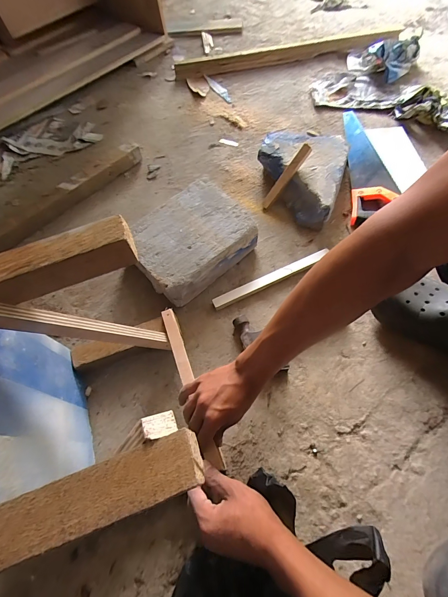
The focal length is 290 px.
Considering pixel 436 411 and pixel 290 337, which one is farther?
pixel 436 411

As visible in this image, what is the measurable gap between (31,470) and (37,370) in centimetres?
12.9

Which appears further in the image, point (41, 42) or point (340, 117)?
point (41, 42)

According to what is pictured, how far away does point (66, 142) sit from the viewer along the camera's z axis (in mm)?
852

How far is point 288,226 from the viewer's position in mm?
683

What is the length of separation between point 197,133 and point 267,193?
12.66 inches

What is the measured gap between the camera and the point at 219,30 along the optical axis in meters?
1.151

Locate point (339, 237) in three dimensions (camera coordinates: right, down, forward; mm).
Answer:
(259, -137, 645)

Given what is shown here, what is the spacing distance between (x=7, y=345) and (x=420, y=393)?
62.7 cm

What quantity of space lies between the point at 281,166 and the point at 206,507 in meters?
0.676

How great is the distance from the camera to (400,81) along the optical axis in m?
0.903

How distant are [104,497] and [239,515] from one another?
0.187 m

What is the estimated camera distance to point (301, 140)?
0.704 metres

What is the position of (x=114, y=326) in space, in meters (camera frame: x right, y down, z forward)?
(-0.161, 0.041, 0.422)

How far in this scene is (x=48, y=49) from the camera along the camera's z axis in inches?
40.00

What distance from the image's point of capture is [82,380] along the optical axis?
527mm

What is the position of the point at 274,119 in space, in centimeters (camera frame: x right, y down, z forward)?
(15.4, -54.7, 87.5)

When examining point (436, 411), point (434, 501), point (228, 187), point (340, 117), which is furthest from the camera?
point (340, 117)

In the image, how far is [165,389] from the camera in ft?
1.711

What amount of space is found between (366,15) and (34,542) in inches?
70.60

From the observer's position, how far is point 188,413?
1.409 feet

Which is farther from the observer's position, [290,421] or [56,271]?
[290,421]

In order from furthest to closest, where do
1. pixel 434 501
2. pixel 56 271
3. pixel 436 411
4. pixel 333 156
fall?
1. pixel 333 156
2. pixel 436 411
3. pixel 434 501
4. pixel 56 271
